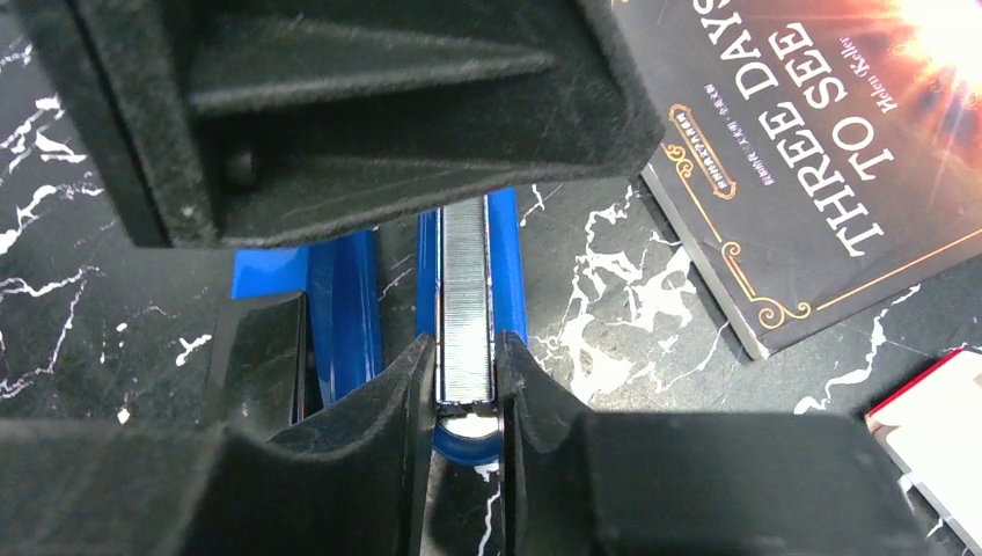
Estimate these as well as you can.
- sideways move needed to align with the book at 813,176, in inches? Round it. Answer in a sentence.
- Compared with the fingertips, the book at 813,176 sits off to the side by 5 in right.
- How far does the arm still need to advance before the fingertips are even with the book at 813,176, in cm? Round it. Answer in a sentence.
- The fingertips would draw even with the book at 813,176 after a forward move of 6 cm.
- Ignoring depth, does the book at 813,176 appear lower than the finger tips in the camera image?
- No.
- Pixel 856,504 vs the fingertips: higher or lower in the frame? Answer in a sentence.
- Pixel 856,504 is lower in the frame.
